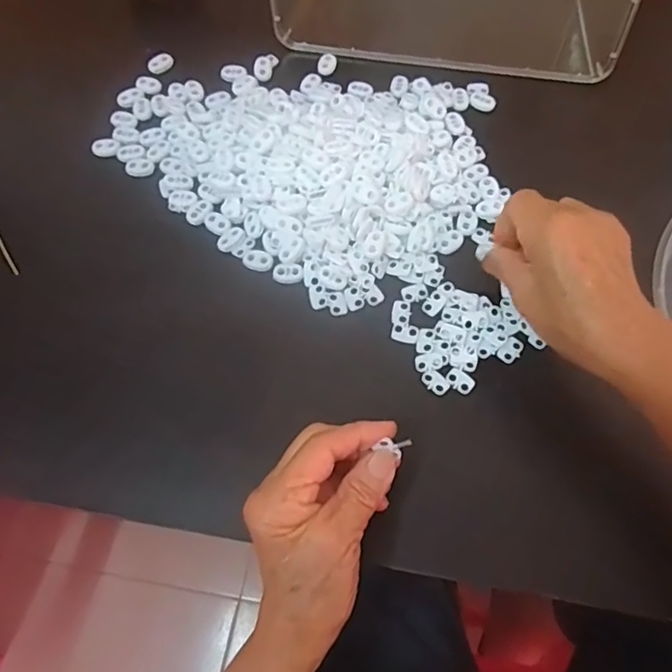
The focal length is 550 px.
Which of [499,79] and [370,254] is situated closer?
[370,254]

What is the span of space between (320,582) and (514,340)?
7.88 inches

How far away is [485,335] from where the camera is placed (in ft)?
1.226

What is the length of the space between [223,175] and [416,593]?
1.258ft

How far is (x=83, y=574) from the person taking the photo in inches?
41.91

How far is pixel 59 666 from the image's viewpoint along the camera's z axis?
104.4cm

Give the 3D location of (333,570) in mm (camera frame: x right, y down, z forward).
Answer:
(0, 115, 279)

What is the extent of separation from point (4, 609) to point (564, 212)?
45.10 inches

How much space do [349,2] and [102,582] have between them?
3.410ft

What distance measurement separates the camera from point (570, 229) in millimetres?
278

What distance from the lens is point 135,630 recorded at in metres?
1.078

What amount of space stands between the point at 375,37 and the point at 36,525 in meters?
0.966

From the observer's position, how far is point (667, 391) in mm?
257

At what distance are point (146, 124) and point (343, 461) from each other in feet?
1.105

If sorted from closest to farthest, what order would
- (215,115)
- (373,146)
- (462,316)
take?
(462,316), (373,146), (215,115)

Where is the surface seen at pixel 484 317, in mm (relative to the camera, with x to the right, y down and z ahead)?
(105, -14, 377)

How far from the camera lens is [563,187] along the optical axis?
42.6 centimetres

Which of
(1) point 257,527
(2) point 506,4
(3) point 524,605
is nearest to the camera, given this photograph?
(1) point 257,527

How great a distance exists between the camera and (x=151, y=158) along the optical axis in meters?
0.455

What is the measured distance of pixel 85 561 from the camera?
107.1cm

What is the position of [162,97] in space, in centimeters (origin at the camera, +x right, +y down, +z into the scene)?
(-14.6, -20.6, 47.9)

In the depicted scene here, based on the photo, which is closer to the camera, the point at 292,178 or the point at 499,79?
the point at 292,178

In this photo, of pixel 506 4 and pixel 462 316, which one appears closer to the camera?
pixel 462 316
